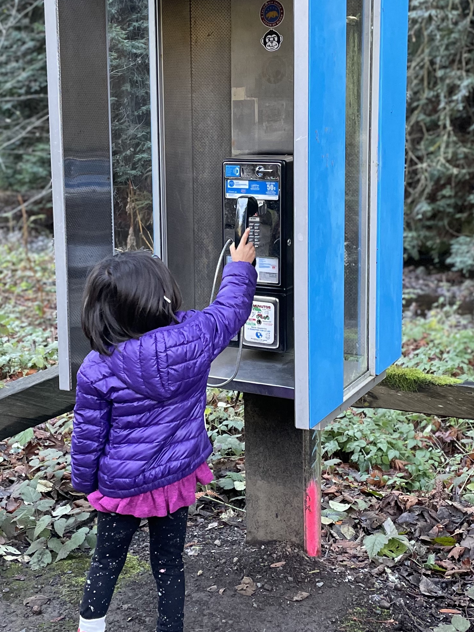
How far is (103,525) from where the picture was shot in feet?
9.61

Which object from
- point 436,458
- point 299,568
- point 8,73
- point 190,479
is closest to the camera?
point 190,479

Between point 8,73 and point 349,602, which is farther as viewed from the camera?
point 8,73

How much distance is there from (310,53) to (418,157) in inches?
366

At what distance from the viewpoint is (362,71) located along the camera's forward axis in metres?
3.33

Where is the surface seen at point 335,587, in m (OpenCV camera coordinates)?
(0.36, 0.99, 3.43)

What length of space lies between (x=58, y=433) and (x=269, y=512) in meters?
1.75

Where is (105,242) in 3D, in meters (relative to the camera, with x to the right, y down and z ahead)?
(-0.52, -0.29, 3.60)

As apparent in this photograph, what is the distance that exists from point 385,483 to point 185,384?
1.95 meters

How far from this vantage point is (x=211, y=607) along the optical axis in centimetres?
336

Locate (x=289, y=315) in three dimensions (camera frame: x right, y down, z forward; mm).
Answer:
(210, -5, 3701)

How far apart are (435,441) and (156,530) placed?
2.63 m

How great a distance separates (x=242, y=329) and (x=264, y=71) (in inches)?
42.5

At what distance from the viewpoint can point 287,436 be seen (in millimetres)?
3505

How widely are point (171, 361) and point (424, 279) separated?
10482mm

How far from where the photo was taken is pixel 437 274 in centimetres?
1296

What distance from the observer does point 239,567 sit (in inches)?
141

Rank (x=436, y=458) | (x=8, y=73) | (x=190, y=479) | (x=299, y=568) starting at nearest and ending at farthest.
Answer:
(x=190, y=479) → (x=299, y=568) → (x=436, y=458) → (x=8, y=73)

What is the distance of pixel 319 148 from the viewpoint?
2.84 m

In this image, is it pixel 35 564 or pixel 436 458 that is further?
pixel 436 458

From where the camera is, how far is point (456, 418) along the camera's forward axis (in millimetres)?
4016

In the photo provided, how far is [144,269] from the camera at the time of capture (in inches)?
107
